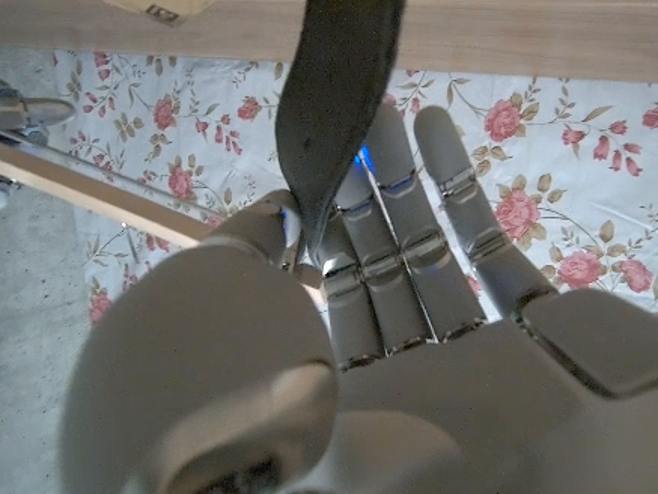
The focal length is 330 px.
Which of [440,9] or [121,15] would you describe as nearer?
[440,9]

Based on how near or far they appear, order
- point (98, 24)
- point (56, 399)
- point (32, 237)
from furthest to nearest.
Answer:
point (56, 399), point (32, 237), point (98, 24)

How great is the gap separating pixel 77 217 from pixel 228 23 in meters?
0.582

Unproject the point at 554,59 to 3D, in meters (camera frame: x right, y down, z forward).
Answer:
(0.261, -0.198, 0.363)

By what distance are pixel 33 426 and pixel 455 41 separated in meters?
1.166

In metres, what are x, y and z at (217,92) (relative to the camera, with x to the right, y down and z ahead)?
(-0.188, -0.245, 0.622)

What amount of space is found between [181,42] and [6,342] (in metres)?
0.724

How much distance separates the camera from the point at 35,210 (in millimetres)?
832

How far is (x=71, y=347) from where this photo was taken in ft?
3.093

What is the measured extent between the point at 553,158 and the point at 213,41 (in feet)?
1.640

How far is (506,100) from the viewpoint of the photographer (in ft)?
1.436

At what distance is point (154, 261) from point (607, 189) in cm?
79.8

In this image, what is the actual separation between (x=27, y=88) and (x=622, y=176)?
3.560 ft

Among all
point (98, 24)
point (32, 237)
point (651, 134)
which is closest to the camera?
point (651, 134)

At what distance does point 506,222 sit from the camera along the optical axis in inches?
17.76

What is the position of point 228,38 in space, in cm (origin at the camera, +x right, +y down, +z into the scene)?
(-13.4, -26.2, 49.2)

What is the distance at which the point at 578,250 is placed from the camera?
0.417 metres

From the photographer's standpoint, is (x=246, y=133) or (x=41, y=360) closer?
(x=246, y=133)

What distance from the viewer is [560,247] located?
426mm

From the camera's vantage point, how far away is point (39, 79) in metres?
0.778

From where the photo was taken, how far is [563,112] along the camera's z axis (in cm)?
41.1

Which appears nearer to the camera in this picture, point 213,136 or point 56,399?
point 213,136

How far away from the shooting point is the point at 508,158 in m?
0.444
